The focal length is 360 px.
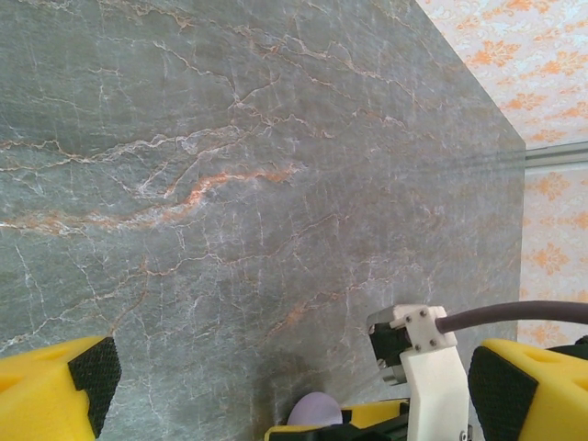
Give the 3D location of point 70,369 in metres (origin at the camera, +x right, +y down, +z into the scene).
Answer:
(-0.048, 0.032, 0.078)

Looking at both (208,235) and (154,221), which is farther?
(208,235)

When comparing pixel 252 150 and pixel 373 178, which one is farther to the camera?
pixel 373 178

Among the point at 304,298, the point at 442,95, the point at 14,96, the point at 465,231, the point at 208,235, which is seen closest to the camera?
the point at 14,96

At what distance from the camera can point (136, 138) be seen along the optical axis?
18.5cm

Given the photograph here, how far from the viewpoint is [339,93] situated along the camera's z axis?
0.30m

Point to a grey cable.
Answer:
[514, 314]

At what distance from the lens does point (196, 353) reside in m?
0.21

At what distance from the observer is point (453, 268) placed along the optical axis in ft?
1.47

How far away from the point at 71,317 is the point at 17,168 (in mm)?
69

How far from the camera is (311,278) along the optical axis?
273mm

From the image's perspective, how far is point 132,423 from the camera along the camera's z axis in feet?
0.60

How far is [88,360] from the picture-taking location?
3.32 inches

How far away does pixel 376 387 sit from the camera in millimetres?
331

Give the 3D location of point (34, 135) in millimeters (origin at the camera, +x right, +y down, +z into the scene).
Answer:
(-111, -37, 156)

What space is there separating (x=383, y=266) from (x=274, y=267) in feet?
0.45

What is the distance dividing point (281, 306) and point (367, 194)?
134 mm

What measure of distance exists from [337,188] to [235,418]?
0.594ft

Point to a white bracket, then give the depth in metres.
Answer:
(432, 367), 0.188 metres
